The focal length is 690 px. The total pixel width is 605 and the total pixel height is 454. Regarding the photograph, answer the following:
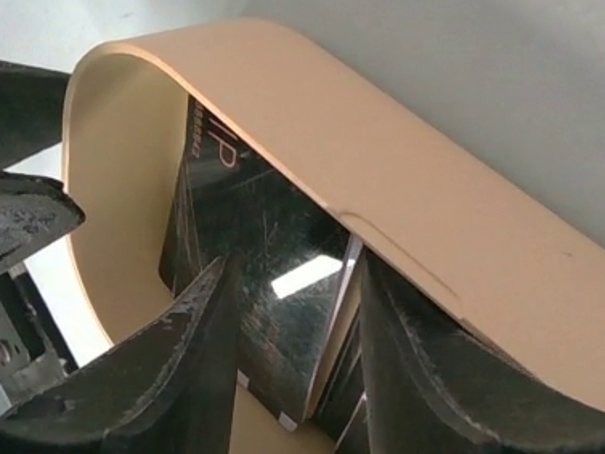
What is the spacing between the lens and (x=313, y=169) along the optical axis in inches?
4.76

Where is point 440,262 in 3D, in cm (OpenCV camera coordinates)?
(2.2, 0.6, 11.2)

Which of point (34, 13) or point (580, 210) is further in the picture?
point (34, 13)

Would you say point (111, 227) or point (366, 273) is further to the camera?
point (111, 227)

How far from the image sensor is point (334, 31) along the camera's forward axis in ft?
0.508

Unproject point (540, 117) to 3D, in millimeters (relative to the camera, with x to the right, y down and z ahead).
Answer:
(44, -21, 128)

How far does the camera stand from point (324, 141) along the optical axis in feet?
0.420

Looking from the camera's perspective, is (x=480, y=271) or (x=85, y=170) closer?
(x=480, y=271)

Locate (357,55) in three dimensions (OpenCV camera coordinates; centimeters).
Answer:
(1.2, -3.8, 15.3)

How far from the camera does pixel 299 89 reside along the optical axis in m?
0.139

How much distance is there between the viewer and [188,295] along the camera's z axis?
116 mm

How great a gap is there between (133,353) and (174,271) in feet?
0.361

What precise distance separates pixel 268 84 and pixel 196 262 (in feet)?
0.215

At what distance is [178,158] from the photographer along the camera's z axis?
0.614 ft

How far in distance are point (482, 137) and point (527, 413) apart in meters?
0.078

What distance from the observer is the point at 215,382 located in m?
0.095

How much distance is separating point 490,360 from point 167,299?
0.444 ft

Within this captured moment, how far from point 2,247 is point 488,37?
0.368ft

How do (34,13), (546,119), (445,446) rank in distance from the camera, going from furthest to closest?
(34,13)
(546,119)
(445,446)

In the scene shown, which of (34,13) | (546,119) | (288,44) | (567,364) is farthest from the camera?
(34,13)

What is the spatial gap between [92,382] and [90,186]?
10.9cm

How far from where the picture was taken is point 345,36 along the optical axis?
15.3cm

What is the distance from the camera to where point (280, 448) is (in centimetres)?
18.4
